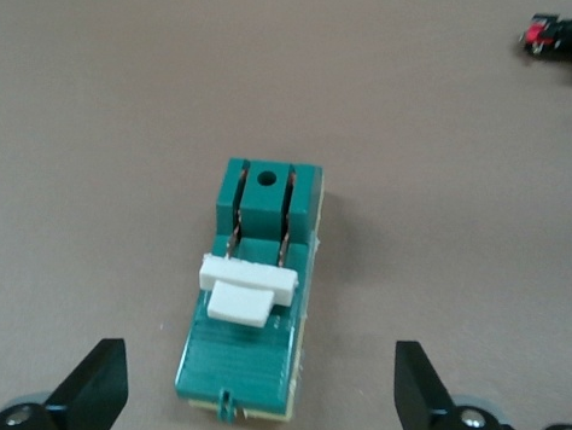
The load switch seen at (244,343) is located 0.021 meters from the end effector's fingertips.
